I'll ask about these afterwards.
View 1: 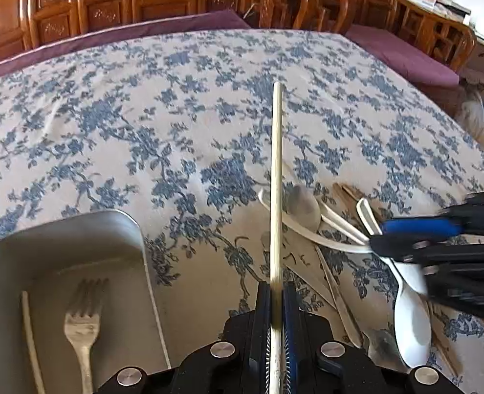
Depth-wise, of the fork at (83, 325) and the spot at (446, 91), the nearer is the fork at (83, 325).
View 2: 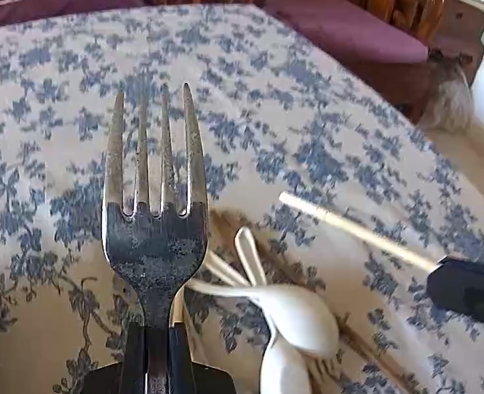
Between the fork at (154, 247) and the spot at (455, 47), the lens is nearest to the fork at (154, 247).
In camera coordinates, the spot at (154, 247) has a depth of 12.2 centimetres.
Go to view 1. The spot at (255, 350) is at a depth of 7.7 centimetres.
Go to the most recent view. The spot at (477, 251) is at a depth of 36.0 centimetres.
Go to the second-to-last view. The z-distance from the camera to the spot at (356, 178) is 29.3 centimetres.
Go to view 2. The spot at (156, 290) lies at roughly 11.9 centimetres from the camera.
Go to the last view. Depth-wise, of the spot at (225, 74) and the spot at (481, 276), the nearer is the spot at (481, 276).
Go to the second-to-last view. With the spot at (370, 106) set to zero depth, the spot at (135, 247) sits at -20.5 centimetres.
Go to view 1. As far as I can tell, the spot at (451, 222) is 16.4 centimetres from the camera.
